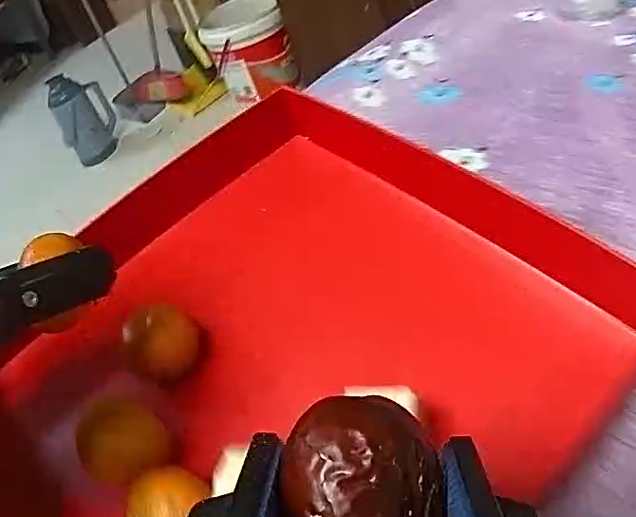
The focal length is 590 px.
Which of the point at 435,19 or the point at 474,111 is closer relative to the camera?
the point at 474,111

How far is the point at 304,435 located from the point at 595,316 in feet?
0.49

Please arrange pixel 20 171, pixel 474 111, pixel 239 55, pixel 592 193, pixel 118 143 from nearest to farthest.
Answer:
pixel 592 193 < pixel 474 111 < pixel 239 55 < pixel 118 143 < pixel 20 171

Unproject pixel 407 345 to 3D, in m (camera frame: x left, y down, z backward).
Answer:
(-0.035, 0.034, -0.222)

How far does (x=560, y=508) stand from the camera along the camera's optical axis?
0.17 meters

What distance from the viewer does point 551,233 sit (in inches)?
8.16

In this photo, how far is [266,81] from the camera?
6.181 feet

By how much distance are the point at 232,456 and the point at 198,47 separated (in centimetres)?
208.1

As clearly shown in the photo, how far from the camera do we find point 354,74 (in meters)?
0.38

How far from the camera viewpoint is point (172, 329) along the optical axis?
0.23 meters

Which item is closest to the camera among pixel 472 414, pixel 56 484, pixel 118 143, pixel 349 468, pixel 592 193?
pixel 349 468

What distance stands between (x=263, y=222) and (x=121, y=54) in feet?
9.60

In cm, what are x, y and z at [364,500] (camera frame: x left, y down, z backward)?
(-0.8, 4.2, -9.6)

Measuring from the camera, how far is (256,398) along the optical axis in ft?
0.73

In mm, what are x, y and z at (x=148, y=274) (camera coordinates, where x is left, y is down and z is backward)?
(86, 7, -288)

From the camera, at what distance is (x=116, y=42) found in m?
3.04

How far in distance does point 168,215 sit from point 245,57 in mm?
1657

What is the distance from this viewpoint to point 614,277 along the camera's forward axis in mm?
191

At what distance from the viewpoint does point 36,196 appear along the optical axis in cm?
210.7

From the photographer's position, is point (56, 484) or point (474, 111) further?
point (474, 111)

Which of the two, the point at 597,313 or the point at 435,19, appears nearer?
the point at 597,313

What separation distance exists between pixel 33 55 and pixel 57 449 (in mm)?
4062

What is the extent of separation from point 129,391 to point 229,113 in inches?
73.64
